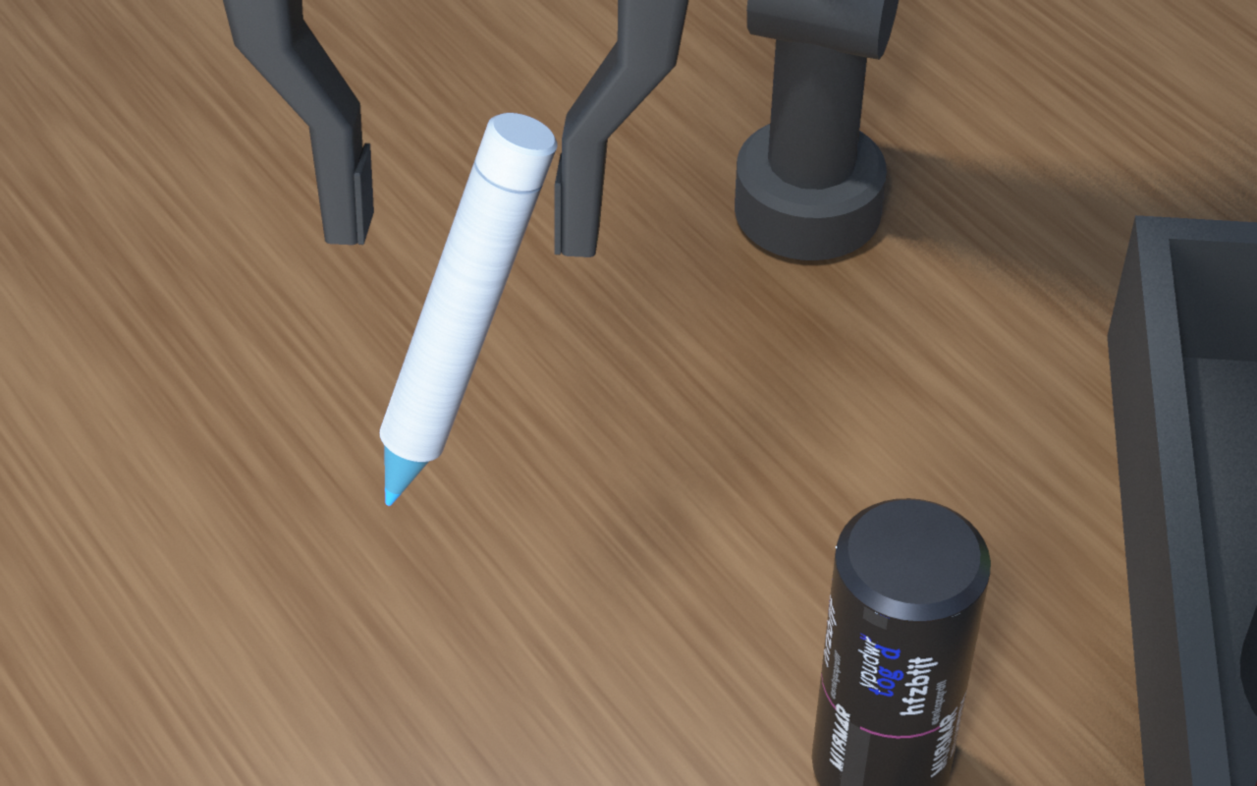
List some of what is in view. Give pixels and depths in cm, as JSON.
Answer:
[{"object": "can", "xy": [899, 645], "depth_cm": 77.2}]

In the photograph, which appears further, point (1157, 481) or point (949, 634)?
point (1157, 481)

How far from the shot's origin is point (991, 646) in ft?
2.997

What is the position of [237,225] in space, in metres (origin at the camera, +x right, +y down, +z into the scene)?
(-0.184, -0.079, 1.074)

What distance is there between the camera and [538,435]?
987 mm

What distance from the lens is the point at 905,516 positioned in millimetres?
786

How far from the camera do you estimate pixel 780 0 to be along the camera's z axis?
0.961 metres

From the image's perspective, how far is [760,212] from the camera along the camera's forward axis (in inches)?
41.17

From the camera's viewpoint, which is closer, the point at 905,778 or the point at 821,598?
the point at 905,778

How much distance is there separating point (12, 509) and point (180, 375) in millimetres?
97

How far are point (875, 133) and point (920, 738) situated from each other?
1.296ft

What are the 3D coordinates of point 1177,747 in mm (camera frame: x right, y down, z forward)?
(196, 126, 812)

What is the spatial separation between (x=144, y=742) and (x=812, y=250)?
377mm

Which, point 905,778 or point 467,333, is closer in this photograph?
point 467,333

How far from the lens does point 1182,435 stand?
0.889 meters

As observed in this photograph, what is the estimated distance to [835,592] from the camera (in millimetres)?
785

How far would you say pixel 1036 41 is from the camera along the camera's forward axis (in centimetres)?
116.7

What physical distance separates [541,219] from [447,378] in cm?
54.0
